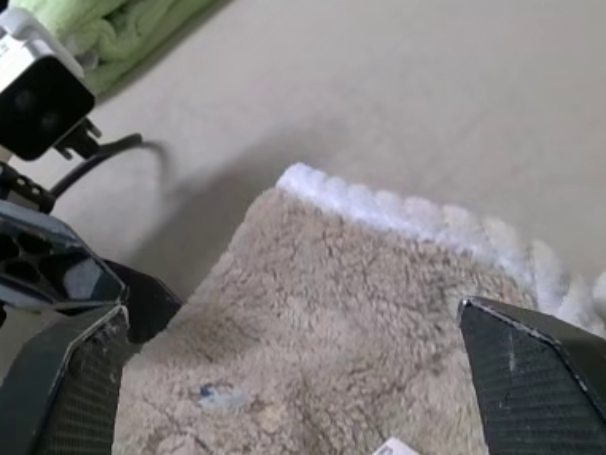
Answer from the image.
Q: How far back from the lens is the surface at column 164, row 409 in centimeters?
A: About 19.1 centimeters.
Q: Depth to the surface at column 16, row 183, please. Measure in centimeters.
A: The surface at column 16, row 183 sits about 23.2 centimeters away.
Q: Looking at this photo, what's the depth of the surface at column 112, row 73 in centimeters?
A: About 40.5 centimeters from the camera.
Q: What's the camera's distance to the surface at column 231, row 69 in centimeters?
A: I'd estimate 35.3 centimeters.
Q: depth from camera for the surface at column 233, row 347
Measure in centimeters.
A: I'd say 20.0 centimeters.
Q: Compute the depth of the surface at column 2, row 233 in camera coordinates. Measure in centimeters.
A: About 17.9 centimeters.
Q: I want to know how far the surface at column 24, row 45 is from the surface at column 2, row 233. Measure in centimeters.
A: 7.8 centimeters
